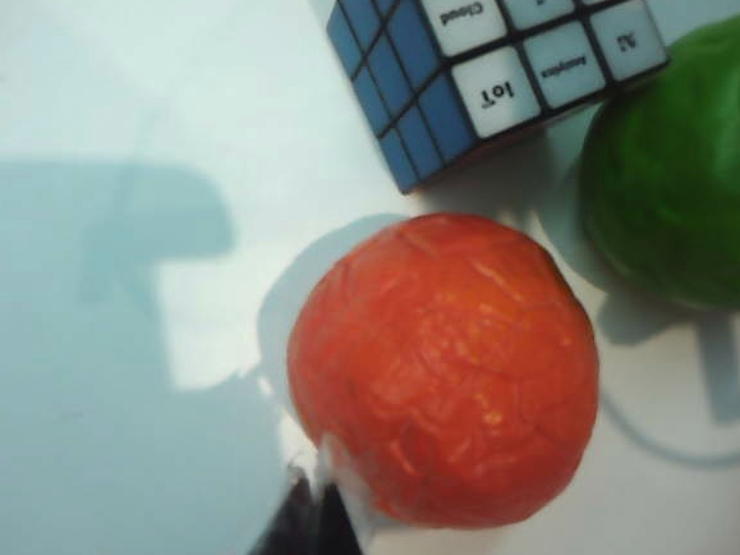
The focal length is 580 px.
Distance between the point at (722, 370) and the point at (653, 443) please
Use centimeters. Just the number. 3.8
How far away from the viewer does the point at (485, 338) sit? Use centimeters. Just the number. 11.3
Of the point at (653, 443) and the point at (368, 420), which one is farther from the camera? point at (653, 443)
